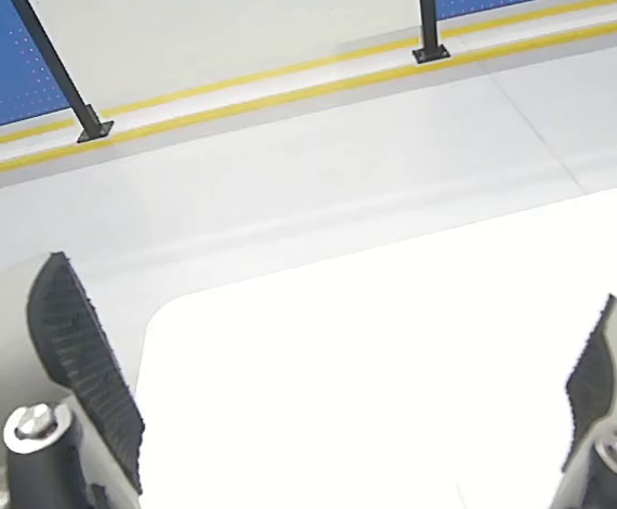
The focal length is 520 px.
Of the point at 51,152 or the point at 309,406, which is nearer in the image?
the point at 309,406

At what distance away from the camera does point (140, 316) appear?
1421 millimetres

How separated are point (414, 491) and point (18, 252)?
1.799m

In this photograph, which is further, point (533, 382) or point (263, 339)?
point (263, 339)

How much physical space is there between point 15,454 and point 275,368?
0.275 meters

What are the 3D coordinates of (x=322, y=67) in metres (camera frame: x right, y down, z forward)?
(0.056, -0.760, 2.131)

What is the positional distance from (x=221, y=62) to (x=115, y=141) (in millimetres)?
539

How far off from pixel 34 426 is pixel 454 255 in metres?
0.349

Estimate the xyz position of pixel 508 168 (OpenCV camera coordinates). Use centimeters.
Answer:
(58.0, -25.1, 147.1)

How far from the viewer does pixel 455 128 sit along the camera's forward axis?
5.508 ft

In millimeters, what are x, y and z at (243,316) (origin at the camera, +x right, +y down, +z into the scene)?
(-49, 47, 396)

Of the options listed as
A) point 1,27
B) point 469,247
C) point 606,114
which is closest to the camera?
point 469,247

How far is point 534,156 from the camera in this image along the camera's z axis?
1.476 m

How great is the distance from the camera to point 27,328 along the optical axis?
0.098m

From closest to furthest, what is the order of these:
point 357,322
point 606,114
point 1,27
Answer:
point 357,322, point 606,114, point 1,27

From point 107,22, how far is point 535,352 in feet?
6.931

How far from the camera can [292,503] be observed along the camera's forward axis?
10.93 inches

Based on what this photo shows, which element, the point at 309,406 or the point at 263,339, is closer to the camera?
the point at 309,406

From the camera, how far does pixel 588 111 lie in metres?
1.577

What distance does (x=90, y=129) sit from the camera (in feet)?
7.349

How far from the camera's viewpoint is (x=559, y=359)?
0.305 meters

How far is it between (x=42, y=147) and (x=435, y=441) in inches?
92.28

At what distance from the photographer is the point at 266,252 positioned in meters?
1.473
